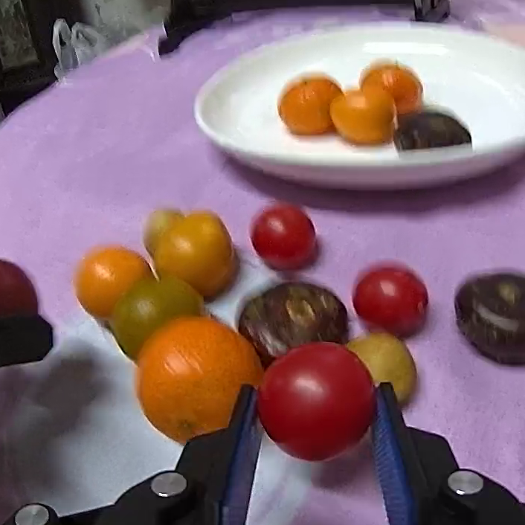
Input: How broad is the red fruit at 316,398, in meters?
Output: 0.029
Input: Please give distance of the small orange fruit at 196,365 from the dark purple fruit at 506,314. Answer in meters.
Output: 0.110
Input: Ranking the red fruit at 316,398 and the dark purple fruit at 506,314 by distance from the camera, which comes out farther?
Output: dark purple fruit
